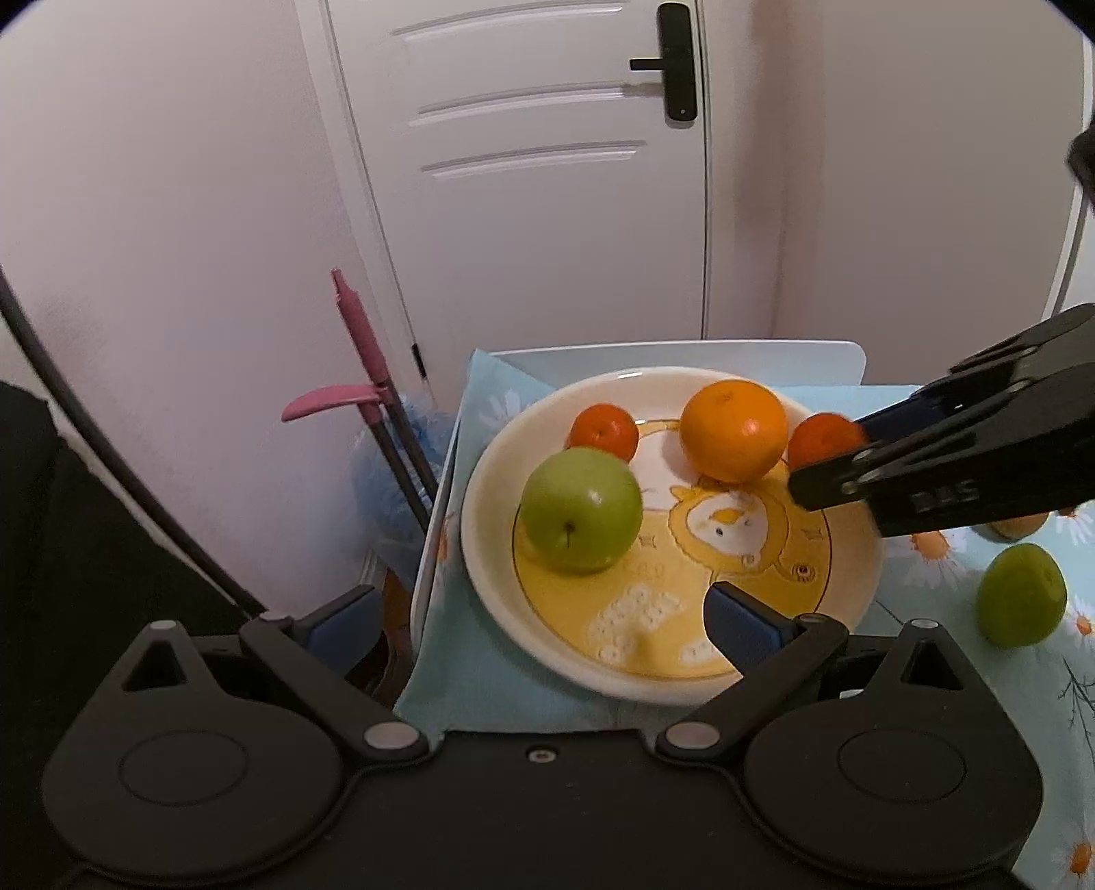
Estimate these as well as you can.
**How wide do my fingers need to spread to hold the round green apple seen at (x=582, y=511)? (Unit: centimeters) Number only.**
5.4

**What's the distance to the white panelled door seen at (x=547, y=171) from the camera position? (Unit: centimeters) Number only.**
95.8

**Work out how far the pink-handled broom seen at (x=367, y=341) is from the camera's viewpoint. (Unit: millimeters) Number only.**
413

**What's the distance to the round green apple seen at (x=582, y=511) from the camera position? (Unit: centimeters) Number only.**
20.7

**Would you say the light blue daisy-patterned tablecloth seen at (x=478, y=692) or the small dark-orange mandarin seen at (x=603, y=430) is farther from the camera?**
small dark-orange mandarin

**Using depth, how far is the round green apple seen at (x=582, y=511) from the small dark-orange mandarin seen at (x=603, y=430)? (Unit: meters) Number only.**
0.065

